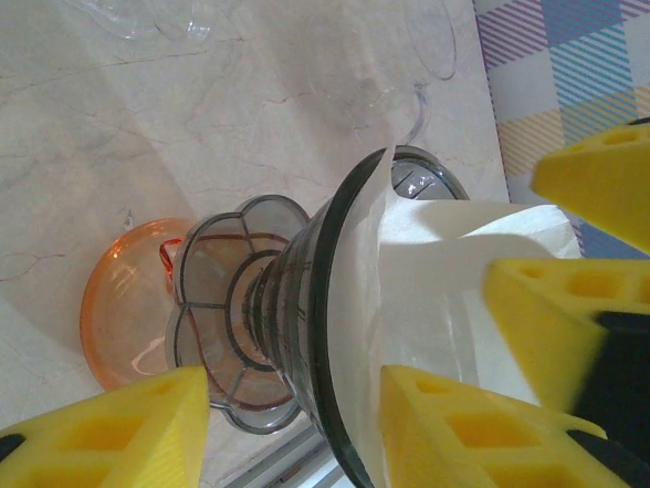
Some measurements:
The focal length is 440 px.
**Question:** Gripper's leading side when heading for the filter at (462, 272), camera view: left or right?
**Answer:** right

**Question:** From which side should air be blown at the filter at (462, 272) to move it toward the photo's middle, right or left?
**Answer:** right

